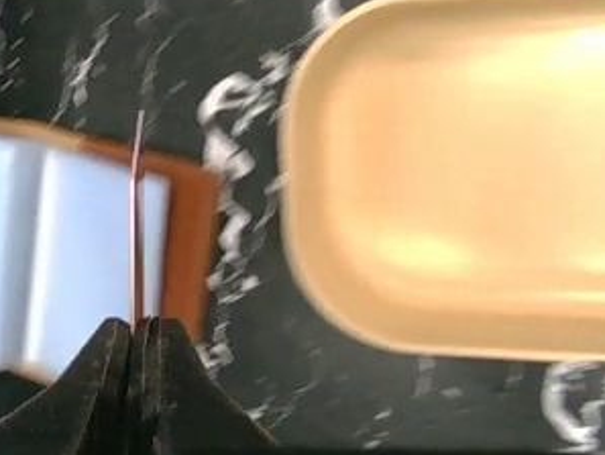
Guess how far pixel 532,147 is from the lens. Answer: Estimated at 0.263 m.
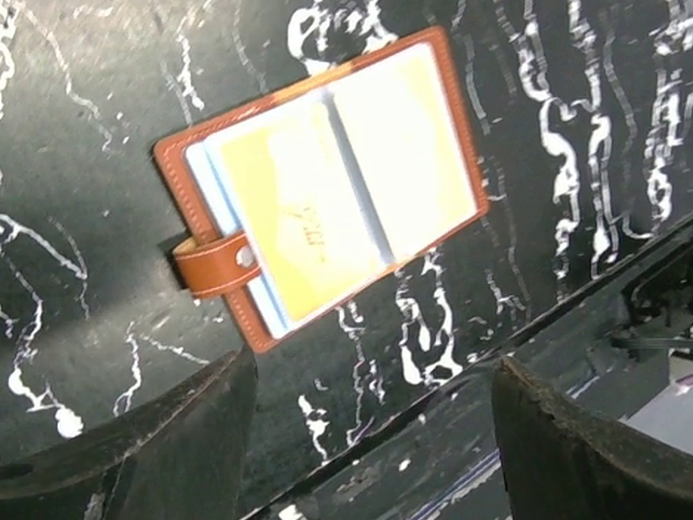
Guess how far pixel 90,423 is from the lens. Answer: Estimated at 0.240 m.
